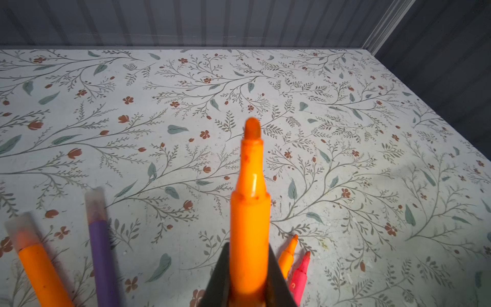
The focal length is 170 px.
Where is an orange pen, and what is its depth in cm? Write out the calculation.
Location: (251, 198)
Endpoints: (230, 212), (269, 213)
Apparent size = sqrt((269 - 230)^2 + (213 - 212)^2) = 39 px
True size: about 1.4 cm
Distance from the camera = focal length * true size / apparent size = 170 * 1.4 / 39 = 6.1 cm
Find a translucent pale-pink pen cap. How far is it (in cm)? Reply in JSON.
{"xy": [94, 195], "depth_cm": 19.9}
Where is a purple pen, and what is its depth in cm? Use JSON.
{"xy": [106, 285], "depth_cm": 16.2}
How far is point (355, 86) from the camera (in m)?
0.450
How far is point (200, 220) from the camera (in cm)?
21.5
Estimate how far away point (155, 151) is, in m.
0.252
